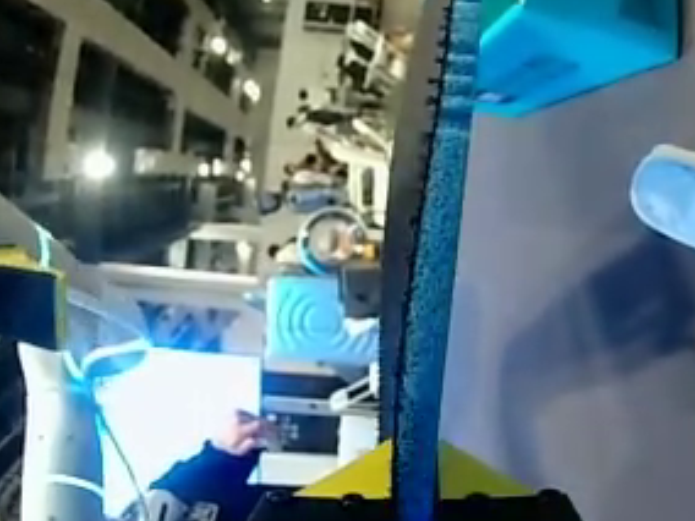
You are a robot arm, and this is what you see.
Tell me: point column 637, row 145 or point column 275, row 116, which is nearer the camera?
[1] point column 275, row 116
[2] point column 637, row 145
2
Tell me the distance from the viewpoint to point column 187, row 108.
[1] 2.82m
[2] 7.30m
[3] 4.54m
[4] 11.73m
2
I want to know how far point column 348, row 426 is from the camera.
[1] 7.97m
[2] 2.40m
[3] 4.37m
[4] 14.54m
3
